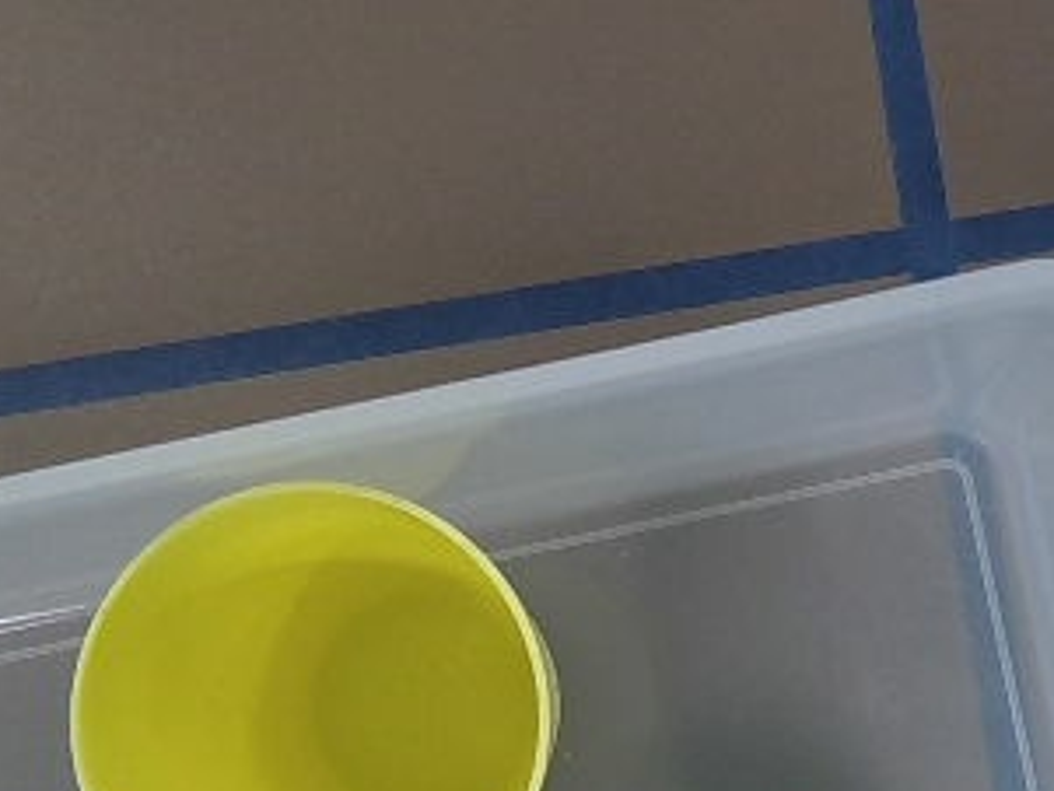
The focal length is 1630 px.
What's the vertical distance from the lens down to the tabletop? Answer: Approx. 0.345 m
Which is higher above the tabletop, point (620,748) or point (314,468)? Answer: Point (314,468)
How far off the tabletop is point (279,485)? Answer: Approx. 0.084 m
